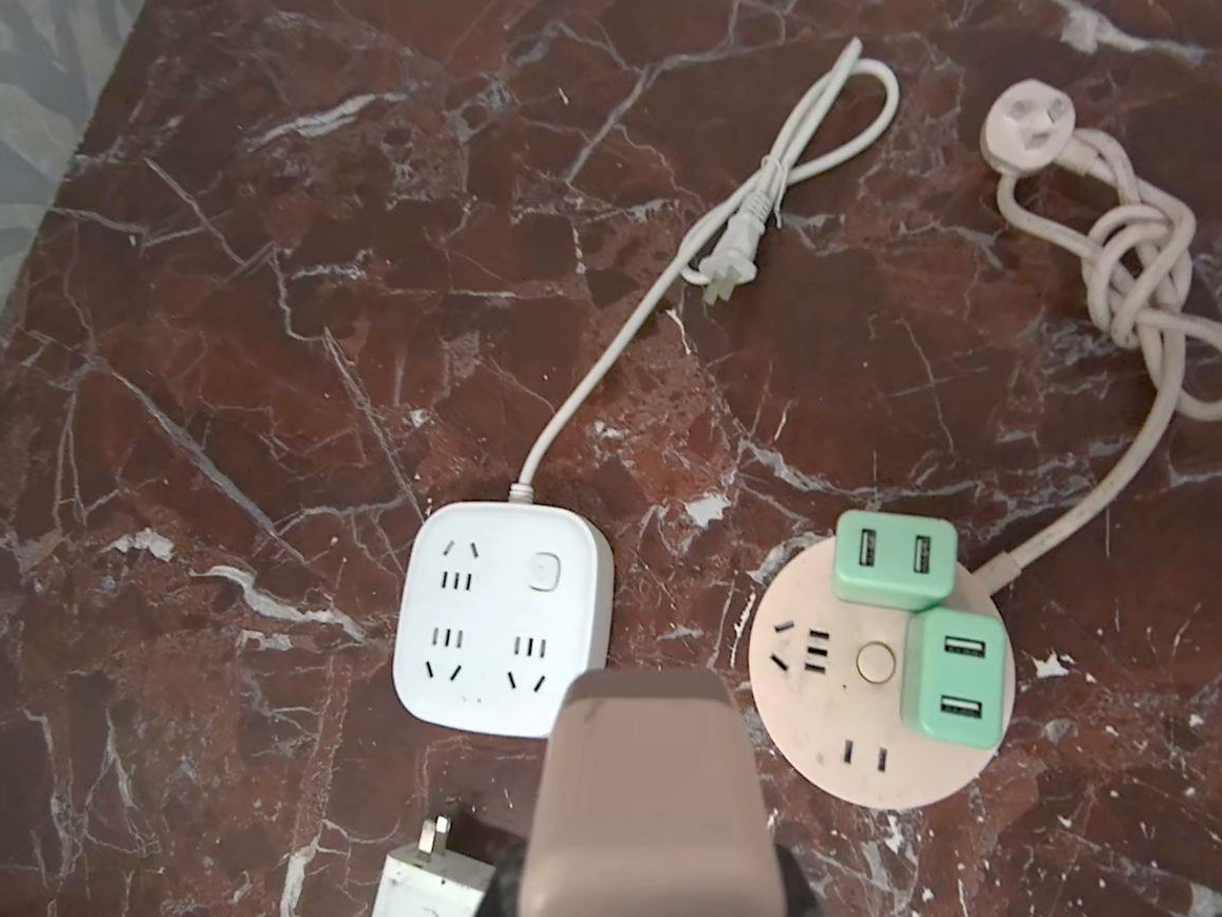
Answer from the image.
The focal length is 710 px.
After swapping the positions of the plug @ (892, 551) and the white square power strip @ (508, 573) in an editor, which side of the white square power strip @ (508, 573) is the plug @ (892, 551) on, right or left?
Left
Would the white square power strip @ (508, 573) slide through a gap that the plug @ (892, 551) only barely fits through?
No
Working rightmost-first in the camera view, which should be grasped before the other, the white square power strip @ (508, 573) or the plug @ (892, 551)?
The plug
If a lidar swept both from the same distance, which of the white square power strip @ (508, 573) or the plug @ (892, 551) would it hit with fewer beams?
The plug
